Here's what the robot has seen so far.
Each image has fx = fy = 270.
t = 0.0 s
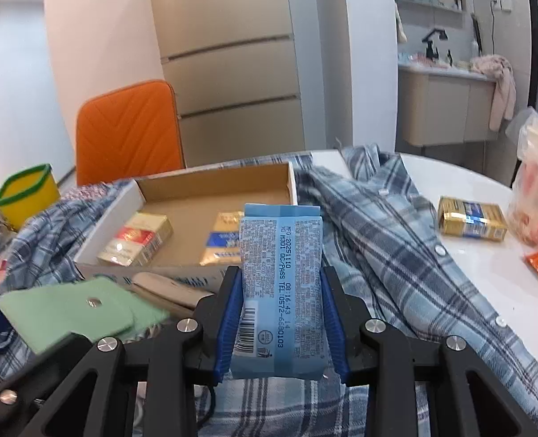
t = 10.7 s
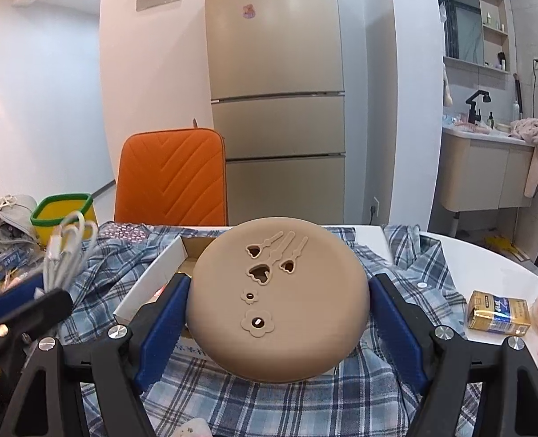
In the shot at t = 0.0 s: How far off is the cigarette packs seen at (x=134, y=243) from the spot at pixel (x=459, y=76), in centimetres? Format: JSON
{"estimate_cm": 152.7}
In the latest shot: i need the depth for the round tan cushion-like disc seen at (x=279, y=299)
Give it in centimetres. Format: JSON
{"estimate_cm": 10.7}
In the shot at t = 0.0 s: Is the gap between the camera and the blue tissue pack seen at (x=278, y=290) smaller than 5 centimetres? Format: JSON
{"estimate": false}
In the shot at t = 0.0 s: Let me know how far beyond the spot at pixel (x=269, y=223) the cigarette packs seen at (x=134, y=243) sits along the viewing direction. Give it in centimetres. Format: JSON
{"estimate_cm": 15.6}
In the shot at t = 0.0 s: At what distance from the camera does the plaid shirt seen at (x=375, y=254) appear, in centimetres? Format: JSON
{"estimate_cm": 22.1}
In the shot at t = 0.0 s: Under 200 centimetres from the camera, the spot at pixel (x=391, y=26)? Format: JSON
{"estimate": true}
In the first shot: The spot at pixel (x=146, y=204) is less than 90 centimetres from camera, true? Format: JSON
{"estimate": true}
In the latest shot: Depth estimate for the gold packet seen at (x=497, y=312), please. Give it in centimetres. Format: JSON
{"estimate_cm": 22.0}
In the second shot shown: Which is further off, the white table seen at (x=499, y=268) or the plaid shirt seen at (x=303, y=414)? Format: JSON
{"estimate": "white table"}
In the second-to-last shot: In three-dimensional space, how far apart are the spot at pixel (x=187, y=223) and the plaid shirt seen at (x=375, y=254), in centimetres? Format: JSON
{"estimate_cm": 23.2}
